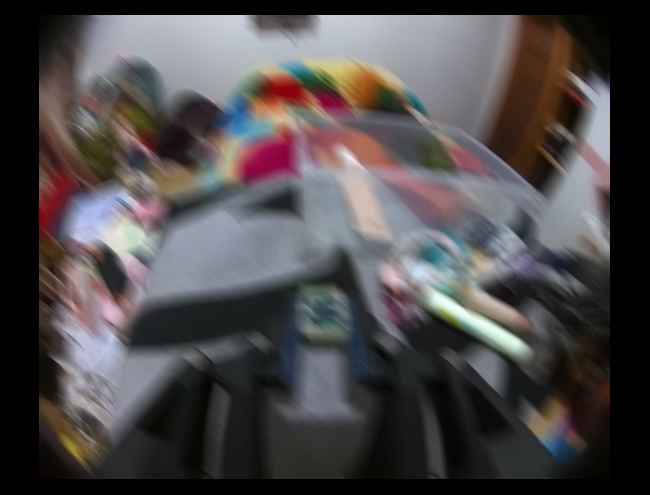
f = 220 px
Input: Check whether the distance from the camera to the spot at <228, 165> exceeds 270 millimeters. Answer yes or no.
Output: Yes
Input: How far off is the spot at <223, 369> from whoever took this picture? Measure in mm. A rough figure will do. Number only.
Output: 63
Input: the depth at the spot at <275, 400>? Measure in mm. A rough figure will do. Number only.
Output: 100
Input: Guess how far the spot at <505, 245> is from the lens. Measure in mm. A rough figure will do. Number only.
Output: 175
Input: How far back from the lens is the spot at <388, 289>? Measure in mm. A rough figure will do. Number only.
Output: 156
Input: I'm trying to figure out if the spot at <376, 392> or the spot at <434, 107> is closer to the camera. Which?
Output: spot at <376, 392>
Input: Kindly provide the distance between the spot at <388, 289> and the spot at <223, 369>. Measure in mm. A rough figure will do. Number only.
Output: 125
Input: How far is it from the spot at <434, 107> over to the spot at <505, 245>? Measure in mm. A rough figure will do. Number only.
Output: 2084
